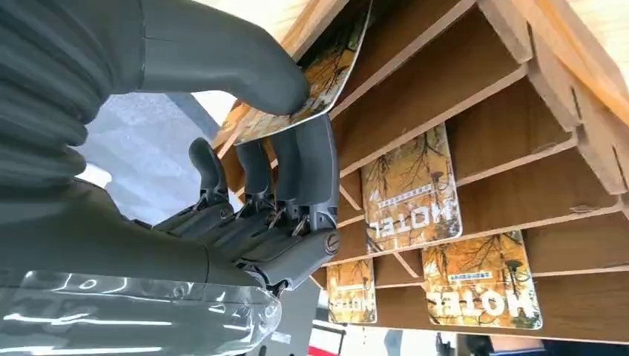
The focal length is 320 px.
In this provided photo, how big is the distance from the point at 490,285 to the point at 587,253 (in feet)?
0.163

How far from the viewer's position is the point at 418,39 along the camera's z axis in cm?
12.5

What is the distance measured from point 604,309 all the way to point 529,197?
0.077 m

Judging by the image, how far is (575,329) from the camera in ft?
0.558

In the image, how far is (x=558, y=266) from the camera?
0.512ft

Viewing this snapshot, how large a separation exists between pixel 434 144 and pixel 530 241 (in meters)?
0.076

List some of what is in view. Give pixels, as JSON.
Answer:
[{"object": "card", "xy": [311, 77]}]

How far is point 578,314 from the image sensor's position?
6.77 inches

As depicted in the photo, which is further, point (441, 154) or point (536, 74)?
point (441, 154)

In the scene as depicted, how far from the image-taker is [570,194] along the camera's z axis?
0.136 metres

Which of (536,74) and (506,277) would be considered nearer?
(536,74)

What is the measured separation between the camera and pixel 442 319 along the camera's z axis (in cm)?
20.8

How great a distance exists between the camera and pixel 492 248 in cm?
18.4

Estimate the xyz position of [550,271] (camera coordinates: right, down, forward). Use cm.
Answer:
(11.7, 4.5, 15.8)

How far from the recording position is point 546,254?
6.45 inches

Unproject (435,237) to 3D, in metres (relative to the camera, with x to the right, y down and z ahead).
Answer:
(0.059, 0.028, 0.157)

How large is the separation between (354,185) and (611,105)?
0.464 ft
